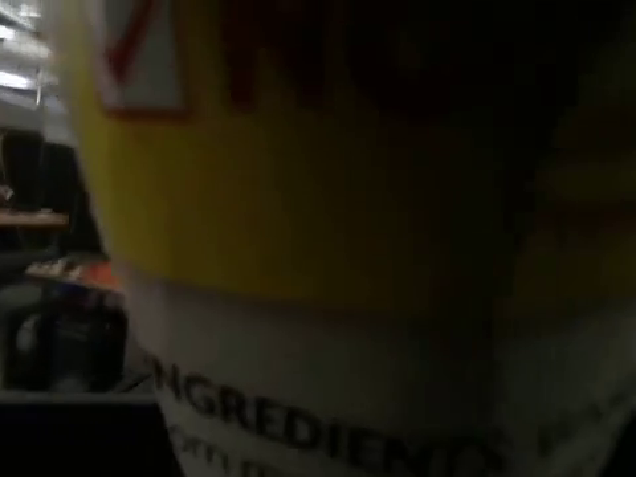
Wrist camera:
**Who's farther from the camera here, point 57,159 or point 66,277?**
point 57,159

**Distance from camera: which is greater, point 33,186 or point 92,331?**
point 33,186

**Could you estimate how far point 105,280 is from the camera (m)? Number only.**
2.78

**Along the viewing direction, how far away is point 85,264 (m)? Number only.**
3.04

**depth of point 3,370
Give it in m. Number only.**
2.78

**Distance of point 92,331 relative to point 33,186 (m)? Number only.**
2.93

